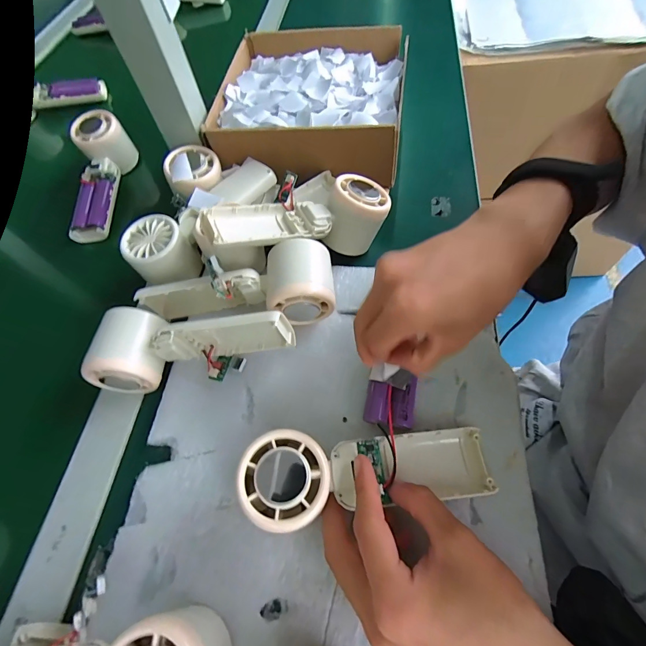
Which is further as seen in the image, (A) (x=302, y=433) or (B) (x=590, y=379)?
(B) (x=590, y=379)

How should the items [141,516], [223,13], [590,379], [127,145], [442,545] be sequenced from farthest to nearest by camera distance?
[223,13] → [127,145] → [590,379] → [141,516] → [442,545]

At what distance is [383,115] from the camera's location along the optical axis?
1.191 ft

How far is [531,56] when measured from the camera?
65.7 centimetres

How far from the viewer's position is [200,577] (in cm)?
23.4

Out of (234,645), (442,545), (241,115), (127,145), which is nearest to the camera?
(442,545)

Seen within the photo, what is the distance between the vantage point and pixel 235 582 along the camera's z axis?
230 mm

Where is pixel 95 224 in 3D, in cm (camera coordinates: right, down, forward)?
(-25.3, -11.0, 39.4)

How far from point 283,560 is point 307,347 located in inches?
6.01

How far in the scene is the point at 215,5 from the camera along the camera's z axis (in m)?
0.70

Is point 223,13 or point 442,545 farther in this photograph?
point 223,13

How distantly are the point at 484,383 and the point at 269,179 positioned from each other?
0.28 m

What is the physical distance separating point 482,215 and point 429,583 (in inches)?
8.19

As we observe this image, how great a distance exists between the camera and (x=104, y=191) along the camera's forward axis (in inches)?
16.35

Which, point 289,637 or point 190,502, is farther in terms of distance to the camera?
point 190,502

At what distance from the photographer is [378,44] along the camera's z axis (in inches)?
17.69

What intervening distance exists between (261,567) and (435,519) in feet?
0.40

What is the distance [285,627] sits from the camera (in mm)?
216

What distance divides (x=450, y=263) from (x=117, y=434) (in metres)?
0.29

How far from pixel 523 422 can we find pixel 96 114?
1.927 ft

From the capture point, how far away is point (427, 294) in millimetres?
192

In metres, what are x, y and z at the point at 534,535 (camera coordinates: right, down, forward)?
(0.137, 0.138, 0.230)

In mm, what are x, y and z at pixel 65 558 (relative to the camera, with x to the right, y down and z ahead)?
(-184, 168, 252)
